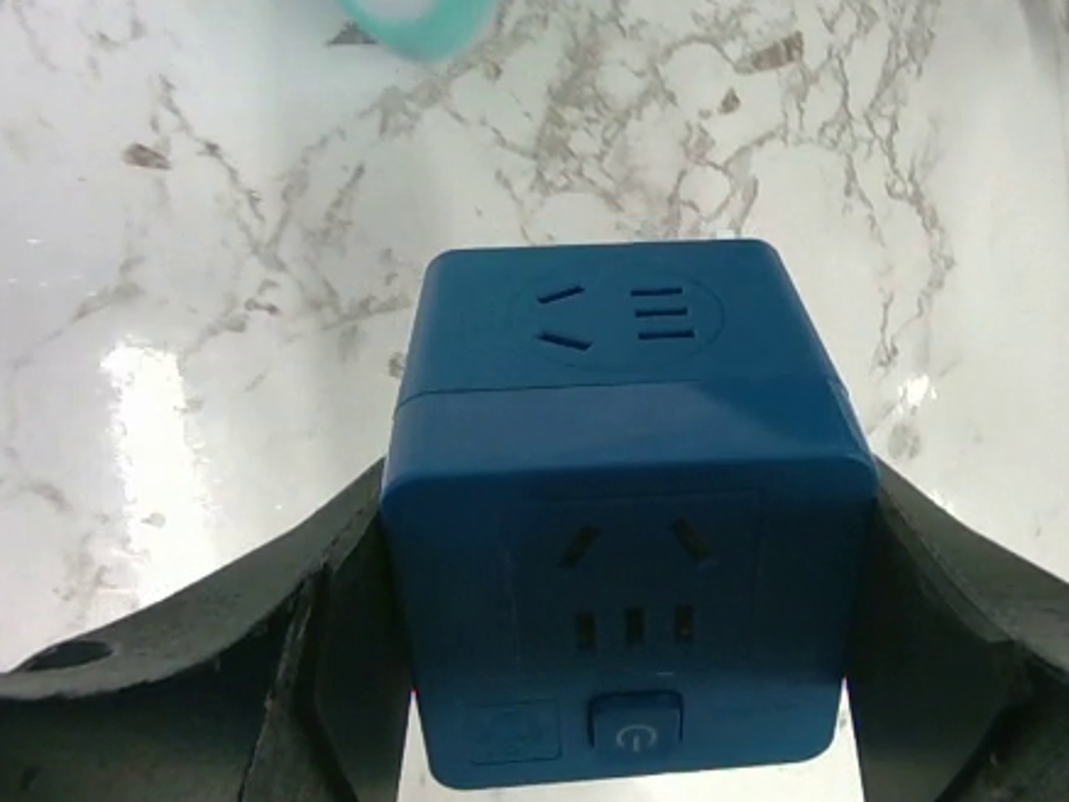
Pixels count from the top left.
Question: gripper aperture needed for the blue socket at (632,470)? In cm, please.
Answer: 5.8 cm

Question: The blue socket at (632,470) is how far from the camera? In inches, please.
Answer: 4.3 in

